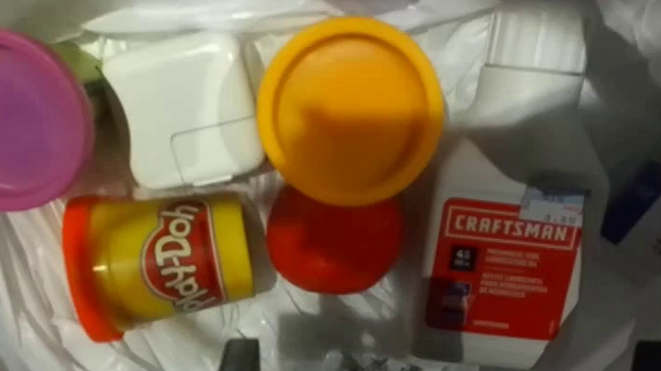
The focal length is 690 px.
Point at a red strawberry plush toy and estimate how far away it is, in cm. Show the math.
Position in the image: (336, 250)
Edge pixels: (267, 236), (401, 249)
Size in the image = √((401 - 267)² + (249 - 236)²) = 135 px
Real size ≈ 4.4 cm
Depth = focal length × real size / size in the image = 690 × 4.4 / 135 = 22.5 cm
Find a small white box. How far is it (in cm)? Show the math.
Position in the image: (188, 110)
Edge pixels: (172, 37), (197, 186)
Size in the image = √((197 - 172)² + (186 - 37)²) = 151 px
Real size ≈ 4.5 cm
Depth = focal length × real size / size in the image = 690 × 4.5 / 151 = 20.6 cm
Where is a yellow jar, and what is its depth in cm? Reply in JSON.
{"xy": [181, 255], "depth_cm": 21.7}
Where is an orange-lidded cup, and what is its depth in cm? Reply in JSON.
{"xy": [349, 110], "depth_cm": 19.0}
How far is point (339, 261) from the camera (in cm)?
21.8
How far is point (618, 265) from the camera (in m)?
0.220
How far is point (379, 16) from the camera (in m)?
0.217
